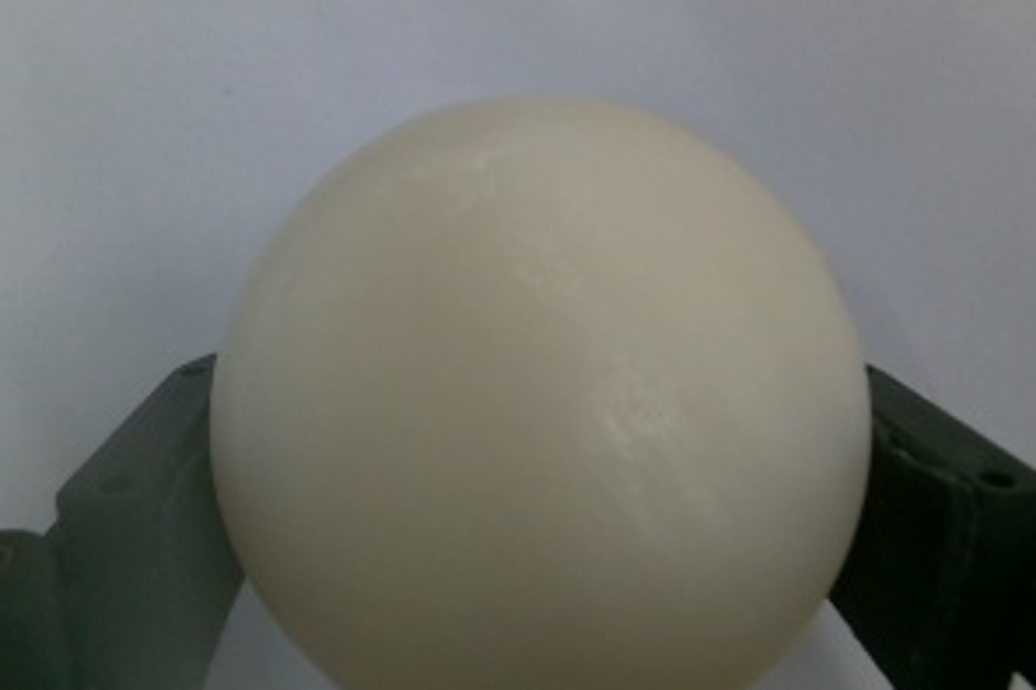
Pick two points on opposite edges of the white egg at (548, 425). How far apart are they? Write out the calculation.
Real span ~ 6.2 cm
Opposite edges: (215, 425), (866, 425)
Apparent span = 866 - 215 = 651 px
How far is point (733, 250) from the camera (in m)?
0.07
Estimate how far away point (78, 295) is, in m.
0.12
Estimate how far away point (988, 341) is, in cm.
11.3
